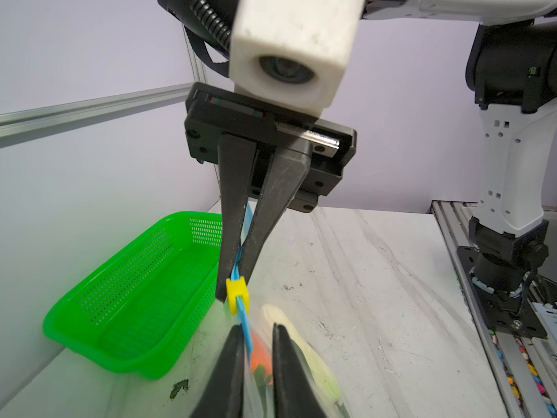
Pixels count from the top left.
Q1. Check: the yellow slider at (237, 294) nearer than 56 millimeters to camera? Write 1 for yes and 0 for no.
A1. 0

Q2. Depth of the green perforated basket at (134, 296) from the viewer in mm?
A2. about 524 millimeters

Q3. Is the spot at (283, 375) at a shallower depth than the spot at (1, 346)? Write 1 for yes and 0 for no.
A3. 1

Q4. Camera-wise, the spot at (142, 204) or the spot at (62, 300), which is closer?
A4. the spot at (62, 300)

